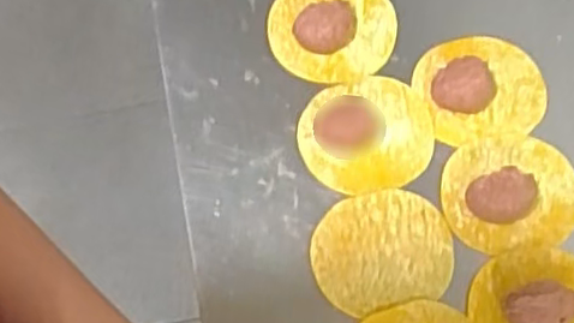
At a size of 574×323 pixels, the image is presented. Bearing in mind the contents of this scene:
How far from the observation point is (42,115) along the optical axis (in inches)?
55.71

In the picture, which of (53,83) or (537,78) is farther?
(53,83)

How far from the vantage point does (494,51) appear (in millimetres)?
517

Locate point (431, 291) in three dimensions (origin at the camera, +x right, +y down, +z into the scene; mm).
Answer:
(86, 78, 468)

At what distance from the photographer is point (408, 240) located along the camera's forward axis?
1.575ft

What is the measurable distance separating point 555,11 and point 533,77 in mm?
54

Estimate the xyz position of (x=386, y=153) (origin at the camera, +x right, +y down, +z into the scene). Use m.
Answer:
(0.063, -0.005, 0.500)

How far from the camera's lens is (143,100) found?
135.4 centimetres

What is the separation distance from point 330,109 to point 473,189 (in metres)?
0.101

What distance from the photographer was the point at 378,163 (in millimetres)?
499

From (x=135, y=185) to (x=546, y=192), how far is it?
1.004 metres

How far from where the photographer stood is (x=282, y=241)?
0.487 m

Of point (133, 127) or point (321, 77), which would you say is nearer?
point (321, 77)

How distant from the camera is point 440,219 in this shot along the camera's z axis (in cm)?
48.3

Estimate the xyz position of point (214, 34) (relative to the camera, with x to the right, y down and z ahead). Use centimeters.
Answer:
(-4.9, -8.6, 54.4)

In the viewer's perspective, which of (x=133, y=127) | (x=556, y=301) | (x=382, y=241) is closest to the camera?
(x=556, y=301)

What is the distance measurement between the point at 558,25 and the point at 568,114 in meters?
0.063

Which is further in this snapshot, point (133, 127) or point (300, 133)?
point (133, 127)

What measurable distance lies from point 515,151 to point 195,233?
20.9 centimetres

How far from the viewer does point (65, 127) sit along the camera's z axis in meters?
1.403

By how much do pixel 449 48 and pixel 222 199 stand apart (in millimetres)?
179

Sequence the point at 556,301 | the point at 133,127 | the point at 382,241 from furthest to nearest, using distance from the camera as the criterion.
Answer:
the point at 133,127 > the point at 382,241 > the point at 556,301

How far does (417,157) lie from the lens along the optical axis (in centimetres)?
49.6
